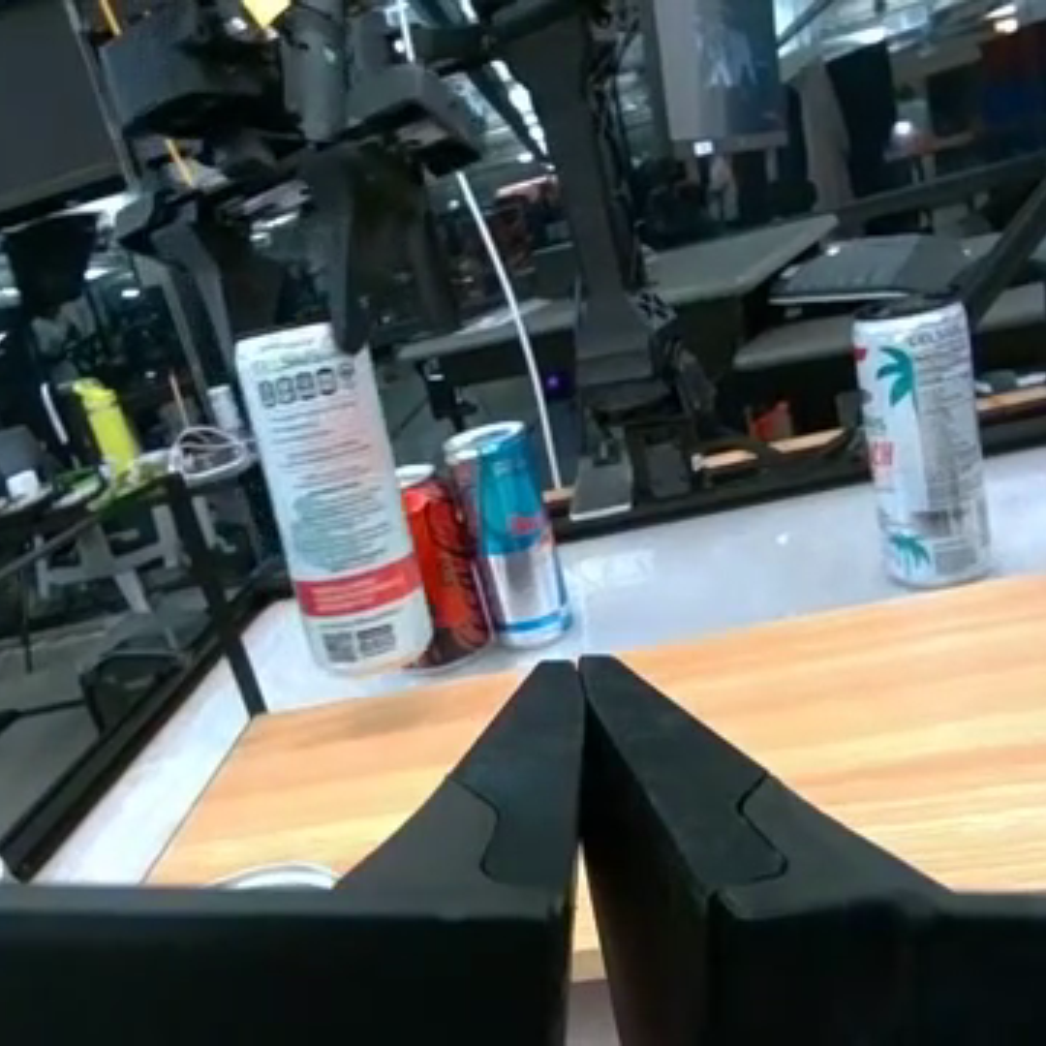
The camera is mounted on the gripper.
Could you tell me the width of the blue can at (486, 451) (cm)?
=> Somewhere near 4.5 centimeters.
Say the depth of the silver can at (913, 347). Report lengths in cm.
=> Approximately 48.5 centimeters.
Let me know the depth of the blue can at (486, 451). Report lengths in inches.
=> Depth: 21.6 inches.
